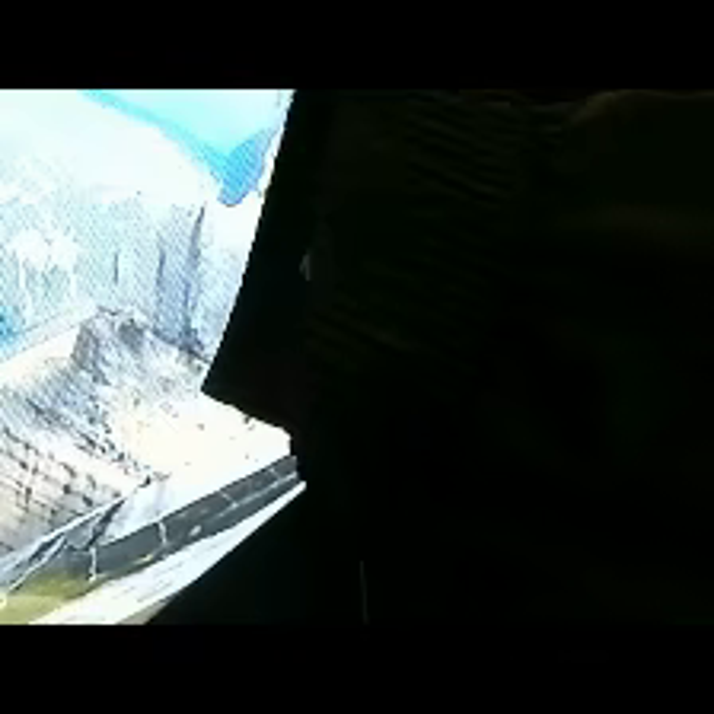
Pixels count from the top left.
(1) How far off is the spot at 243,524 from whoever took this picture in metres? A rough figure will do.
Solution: approximately 0.31 m
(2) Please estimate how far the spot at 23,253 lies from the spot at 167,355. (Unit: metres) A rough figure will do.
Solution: approximately 0.07 m
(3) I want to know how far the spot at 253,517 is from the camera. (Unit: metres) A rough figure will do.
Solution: approximately 0.31 m
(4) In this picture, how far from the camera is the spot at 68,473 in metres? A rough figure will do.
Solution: approximately 0.31 m
